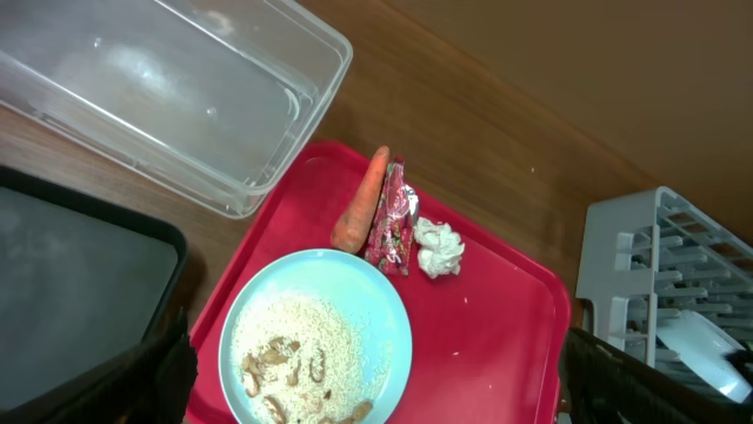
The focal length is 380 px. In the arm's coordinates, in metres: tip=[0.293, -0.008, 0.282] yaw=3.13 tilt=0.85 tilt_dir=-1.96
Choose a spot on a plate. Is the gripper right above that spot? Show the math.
Plate: pixel (322, 272)
Where the gripper would land: (252, 341)
Gap right in the picture ≈ 0.061 m
Gap up in the picture ≈ 0.067 m
Picture right, in the arm's axes = (cos(yaw), sin(yaw)) = (cos(3.13), sin(3.13)) = (-1.000, 0.012)
Picture up, in the arm's axes = (-sin(yaw), cos(yaw)) = (-0.012, -1.000)
Move = gap right × picture right + gap up × picture up = 0.061 × (-1.000, 0.012) + 0.067 × (-0.012, -1.000) = (-0.062, -0.066) m
Goal = tip + move = (0.293, -0.008) + (-0.062, -0.066) = (0.231, -0.074) m
Distance to move = √((-0.062)² + (-0.066)²) = 0.091 m
Lined up (within 0.02 m)? 0.091 ≥ 0.02, so no
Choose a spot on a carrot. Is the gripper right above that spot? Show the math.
Carrot: pixel (351, 229)
Where the gripper would land: (252, 341)
Gap right in the picture ≈ 0.081 m
Gap up in the picture ≈ 0.108 m
Picture right, in the arm's axes = (cos(yaw), sin(yaw)) = (cos(3.13), sin(3.13)) = (-1.000, 0.012)
Picture up, in the arm's axes = (-sin(yaw), cos(yaw)) = (-0.012, -1.000)
Move = gap right × picture right + gap up × picture up = 0.081 × (-1.000, 0.012) + 0.108 × (-0.012, -1.000) = (-0.082, -0.107) m
Goal = tip + move = (0.293, -0.008) + (-0.082, -0.107) = (0.211, -0.115) m
Distance to move = √((-0.082)² + (-0.107)²) = 0.135 m
Lined up (within 0.02 m)? 0.135 ≥ 0.02, so no
